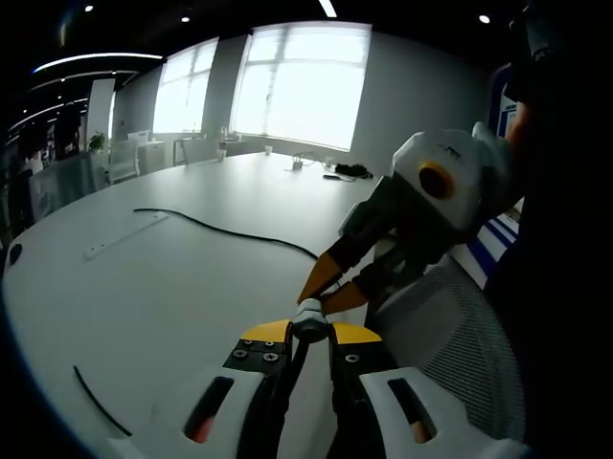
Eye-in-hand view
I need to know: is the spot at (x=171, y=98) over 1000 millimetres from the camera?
Yes
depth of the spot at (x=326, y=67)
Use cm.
It's about 200.8 centimetres away.
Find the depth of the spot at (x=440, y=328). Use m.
About 0.200 metres from the camera.
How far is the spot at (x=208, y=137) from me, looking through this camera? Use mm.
Its depth is about 2915 millimetres.
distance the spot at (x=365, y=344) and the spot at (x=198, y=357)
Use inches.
Straight line: 9.5 inches.
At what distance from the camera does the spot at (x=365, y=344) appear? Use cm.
It's 8.0 centimetres away.
